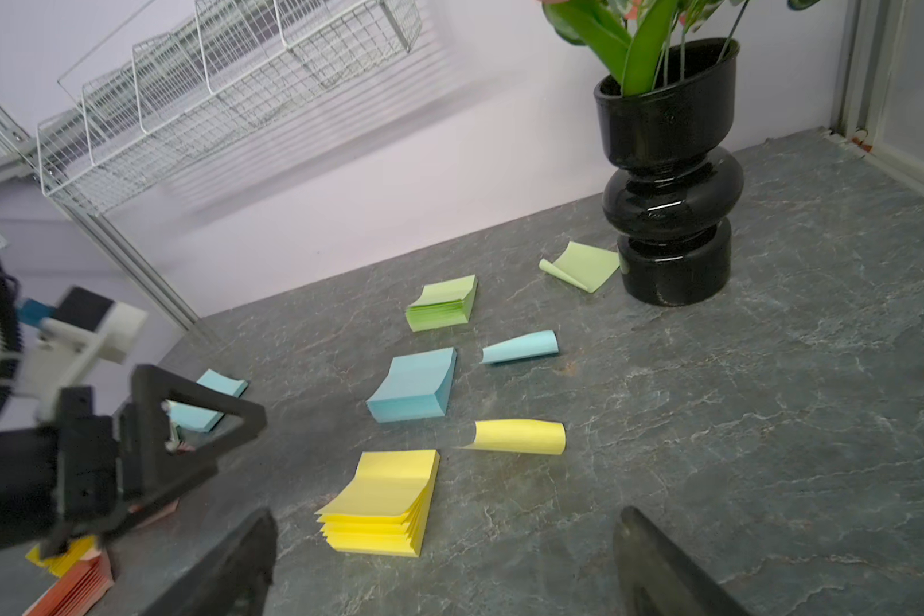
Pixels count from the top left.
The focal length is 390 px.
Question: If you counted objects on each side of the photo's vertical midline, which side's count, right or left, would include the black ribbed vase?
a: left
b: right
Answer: b

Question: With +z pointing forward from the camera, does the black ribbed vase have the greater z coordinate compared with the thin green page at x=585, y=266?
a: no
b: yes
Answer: a

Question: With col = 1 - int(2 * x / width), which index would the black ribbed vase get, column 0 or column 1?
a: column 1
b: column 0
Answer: b

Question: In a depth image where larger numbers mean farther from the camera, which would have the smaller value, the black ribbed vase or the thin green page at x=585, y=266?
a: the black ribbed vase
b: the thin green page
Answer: a

